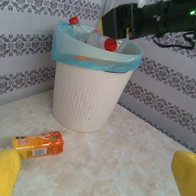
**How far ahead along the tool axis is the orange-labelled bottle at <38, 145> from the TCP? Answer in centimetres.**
About 23.9 cm.

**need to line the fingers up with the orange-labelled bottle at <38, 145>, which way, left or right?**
Left.

